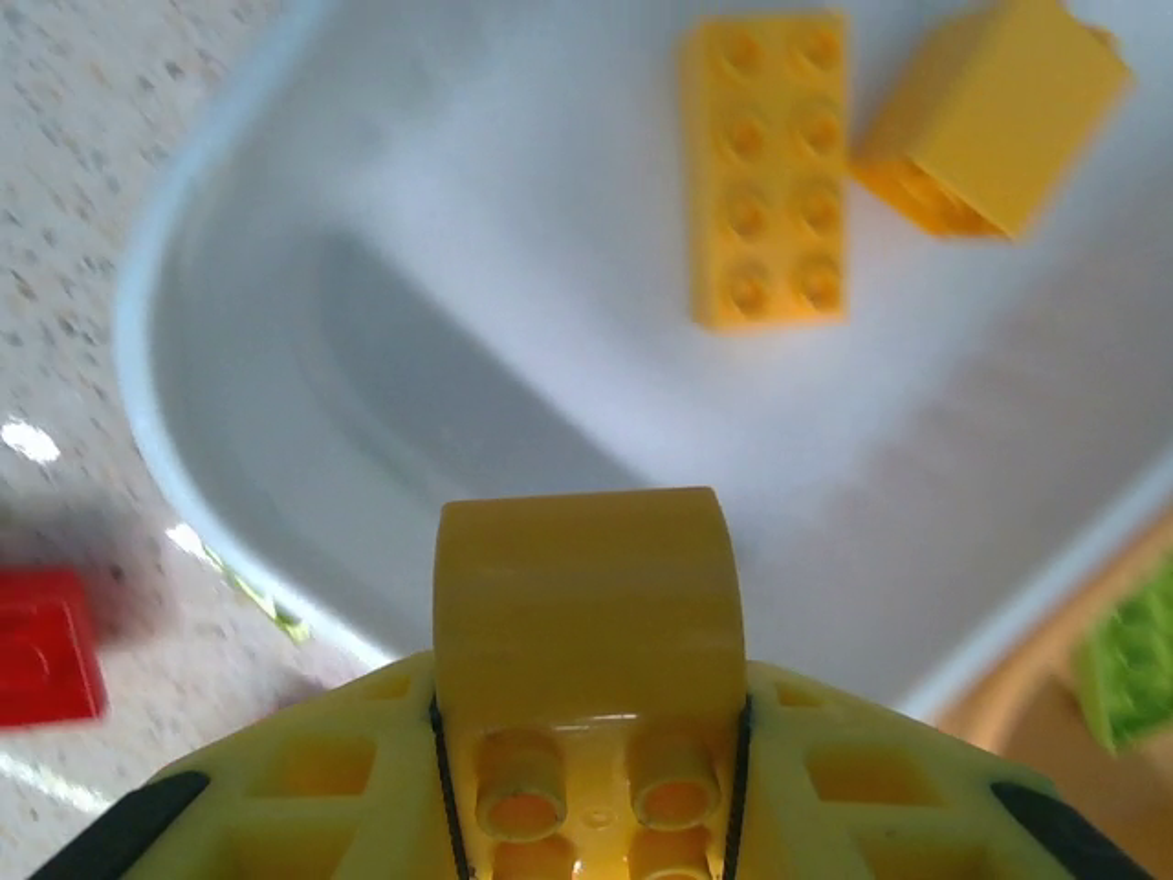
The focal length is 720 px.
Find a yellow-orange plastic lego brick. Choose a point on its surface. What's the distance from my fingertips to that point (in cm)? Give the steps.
Where the fingertips would meet: pixel (596, 701), depth ≈ 9.3 cm
Yellow-orange plastic lego brick: pixel (763, 77), depth ≈ 14.4 cm
Forward = object depth - fingertip depth = 14.4 - 9.3 = 5.1 cm
Right of the fingertips ≈ 3.5 cm
Down from the fingertips ≈ -10.8 cm
Straight-line distance = sqrt(forward^2 + right^2 + down^2) = sqrt(5.1^2 + 3.5^2 + (-10.8)^2) = 12.4 cm
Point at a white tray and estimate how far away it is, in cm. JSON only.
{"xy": [400, 301], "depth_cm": 16.6}
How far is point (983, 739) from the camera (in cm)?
14.4
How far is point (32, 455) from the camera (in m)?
0.167
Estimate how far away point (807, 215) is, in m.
0.153
